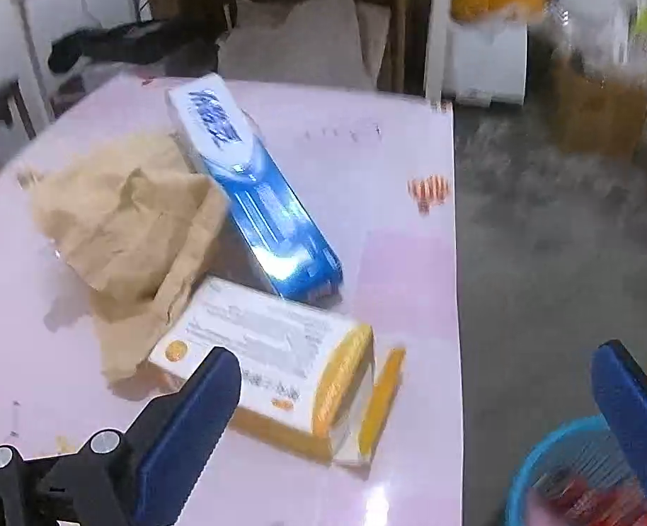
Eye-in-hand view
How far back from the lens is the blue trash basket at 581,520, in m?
0.432 metres.
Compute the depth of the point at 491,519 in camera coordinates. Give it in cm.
56.3 centimetres.
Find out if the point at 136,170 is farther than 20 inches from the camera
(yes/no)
No.
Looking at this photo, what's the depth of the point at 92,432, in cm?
23.6 centimetres.
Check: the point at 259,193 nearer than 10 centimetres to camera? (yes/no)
No.
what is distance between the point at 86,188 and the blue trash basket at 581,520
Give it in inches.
25.9 inches.
